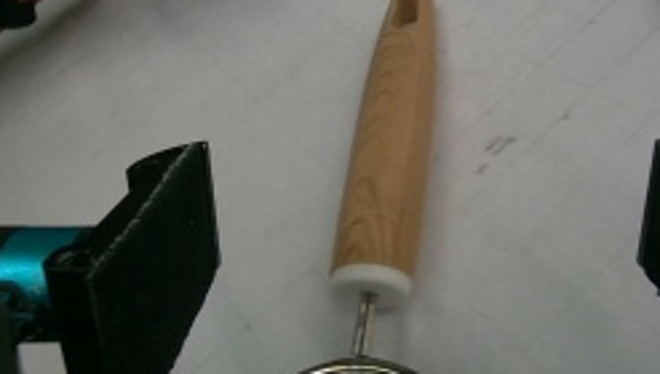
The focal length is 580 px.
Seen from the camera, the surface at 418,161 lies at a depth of 0.161 metres.
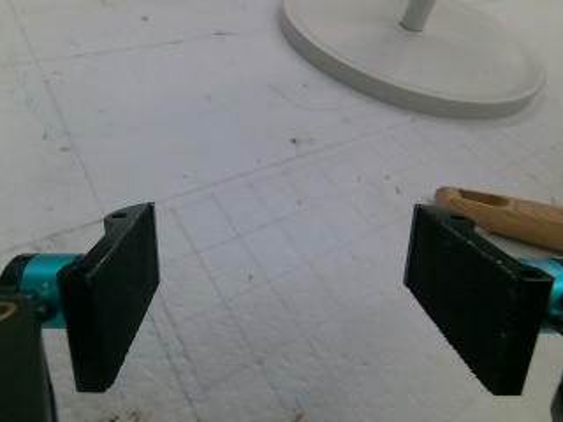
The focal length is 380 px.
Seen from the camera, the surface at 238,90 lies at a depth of 0.232 metres.
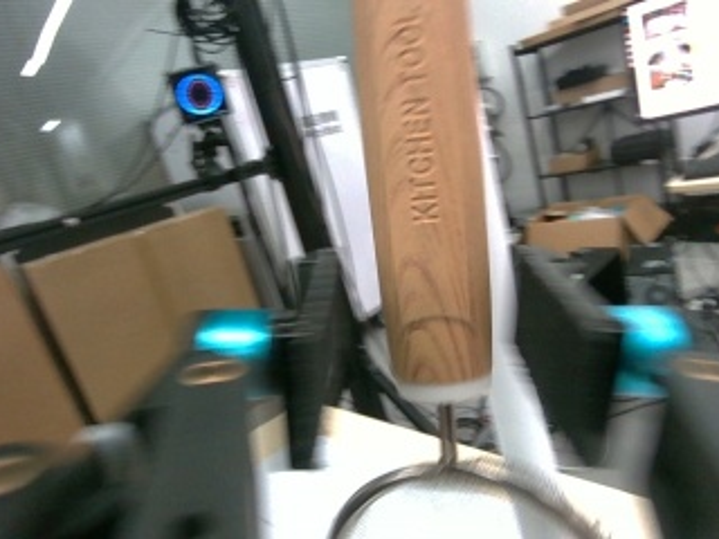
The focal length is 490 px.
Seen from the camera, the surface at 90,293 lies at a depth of 1.775 metres.
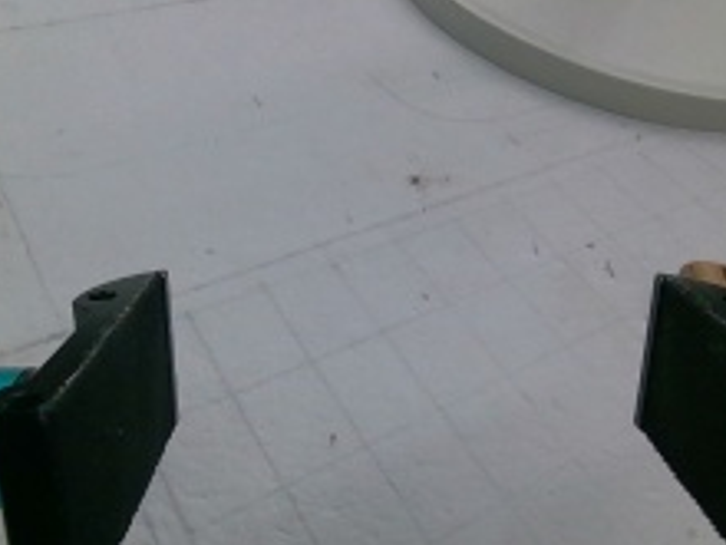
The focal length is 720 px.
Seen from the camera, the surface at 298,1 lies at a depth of 0.275 metres.
